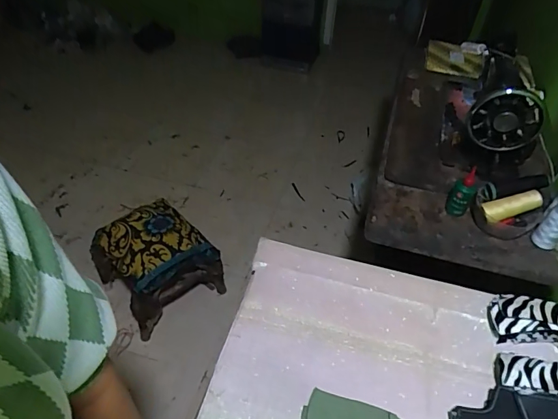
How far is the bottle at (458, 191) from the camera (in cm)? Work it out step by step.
Edges: (474, 166), (451, 215)
Real span ~ 11.1 cm
Apparent span = sqrt((474 - 451)**2 + (215 - 166)**2) = 54 px
Focal length ~ 430 px
Distance = focal length * real span / apparent span = 430 * 11.1 / 54 = 88.4 cm
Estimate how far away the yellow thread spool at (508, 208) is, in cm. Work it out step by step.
Edges: (484, 214), (542, 199)
Real span ~ 12.0 cm
Apparent span = sqrt((542 - 484)**2 + (214 - 199)**2) = 60 px
Distance = focal length * real span / apparent span = 430 * 12.0 / 60 = 86.0 cm
